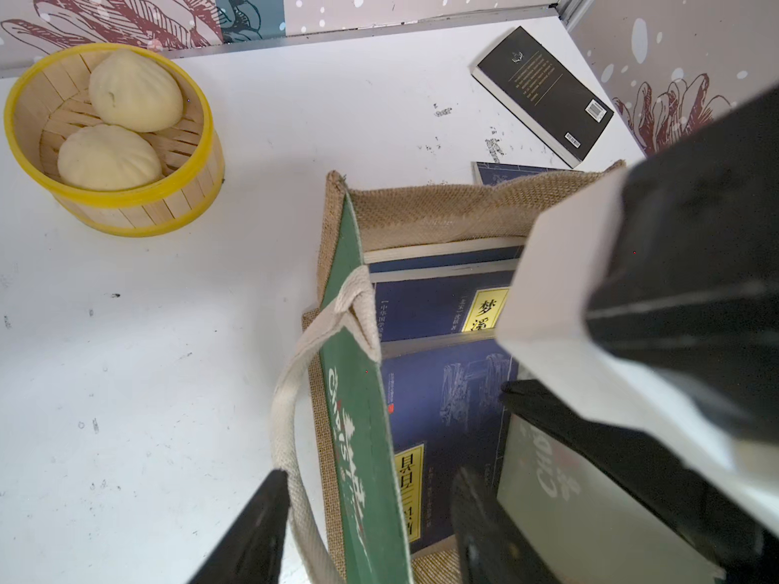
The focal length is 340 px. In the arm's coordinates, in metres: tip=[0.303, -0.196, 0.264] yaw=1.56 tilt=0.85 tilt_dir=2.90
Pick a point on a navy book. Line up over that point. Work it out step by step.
Navy book: pixel (447, 415)
Spot straight below the gripper: (305, 441)
Gap right in the image ≈ 0.103 m
Gap up in the image ≈ 0.021 m
Image right, in the arm's axes = (cos(yaw), sin(yaw)) = (cos(1.56), sin(1.56)) = (0.011, 1.000)
Image up, in the arm's axes = (-sin(yaw), cos(yaw)) = (-1.000, 0.011)
Move = gap right × image right + gap up × image up = 0.103 × (0.011, 1.000) + 0.021 × (-1.000, 0.011) = (-0.020, 0.103) m
Goal = tip + move = (0.303, -0.196) + (-0.020, 0.103) = (0.283, -0.093) m
Distance to move = √((-0.020)² + 0.103²) = 0.105 m
Lined up before moving (within 0.02 m)? 0.105 ≥ 0.02, so no
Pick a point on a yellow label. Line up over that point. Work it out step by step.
Yellow label: pixel (410, 458)
Spot straight below the gripper: (305, 441)
Gap right in the image ≈ 0.076 m
Gap up in the image ≈ -0.009 m
Image right, in the arm's axes = (cos(yaw), sin(yaw)) = (cos(1.56), sin(1.56)) = (0.011, 1.000)
Image up, in the arm's axes = (-sin(yaw), cos(yaw)) = (-1.000, 0.011)
Move = gap right × image right + gap up × image up = 0.076 × (0.011, 1.000) + (-0.009) × (-1.000, 0.011) = (0.010, 0.076) m
Goal = tip + move = (0.303, -0.196) + (0.010, 0.076) = (0.313, -0.120) m
Distance to move = √(0.010² + 0.076²) = 0.077 m
Lined up before moving (within 0.02 m)? 0.077 ≥ 0.02, so no
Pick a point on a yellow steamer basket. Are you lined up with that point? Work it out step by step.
Yellow steamer basket: pixel (47, 105)
Spot straight below the gripper: (305, 441)
Gap right in the image ≈ -0.265 m
Gap up in the image ≈ 0.285 m
Image right, in the arm's axes = (cos(yaw), sin(yaw)) = (cos(1.56), sin(1.56)) = (0.011, 1.000)
Image up, in the arm's axes = (-sin(yaw), cos(yaw)) = (-1.000, 0.011)
Move = gap right × image right + gap up × image up = -0.265 × (0.011, 1.000) + 0.285 × (-1.000, 0.011) = (-0.288, -0.262) m
Goal = tip + move = (0.303, -0.196) + (-0.288, -0.262) = (0.015, -0.458) m
Distance to move = √((-0.288)² + (-0.262)²) = 0.389 m
Lined up (within 0.02 m)? 0.389 ≥ 0.02, so no
